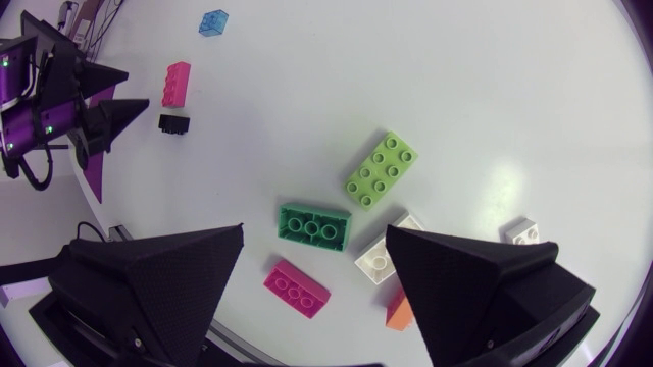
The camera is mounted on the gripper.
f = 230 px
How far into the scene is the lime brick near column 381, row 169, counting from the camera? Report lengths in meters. Roughly 0.181 m.
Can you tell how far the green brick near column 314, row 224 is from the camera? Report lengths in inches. About 8.2 in.
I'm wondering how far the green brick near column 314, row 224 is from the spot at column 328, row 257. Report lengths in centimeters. I get 4.0 cm.
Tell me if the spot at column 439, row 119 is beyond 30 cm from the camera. no
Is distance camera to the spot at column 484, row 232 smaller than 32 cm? yes
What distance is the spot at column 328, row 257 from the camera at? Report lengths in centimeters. I'd estimate 21.9 cm.
